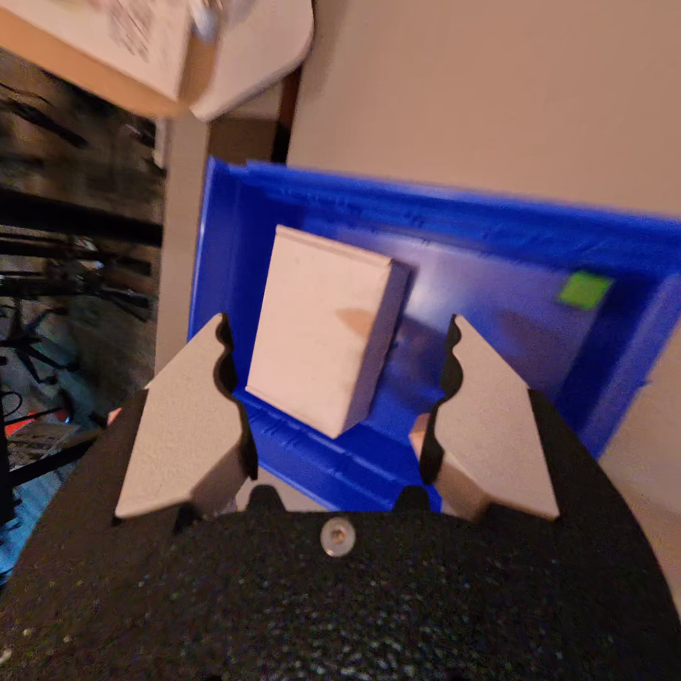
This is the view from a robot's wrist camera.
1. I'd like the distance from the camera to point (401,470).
It's 0.241 m away.
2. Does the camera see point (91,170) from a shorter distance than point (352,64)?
No.
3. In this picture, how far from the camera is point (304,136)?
I'd say 0.277 m.
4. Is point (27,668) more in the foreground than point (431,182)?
Yes.
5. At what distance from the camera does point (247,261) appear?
It's 0.257 m away.
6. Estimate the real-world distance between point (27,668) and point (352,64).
Close to 0.358 m.
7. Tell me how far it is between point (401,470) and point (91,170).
They're about 2.250 m apart.
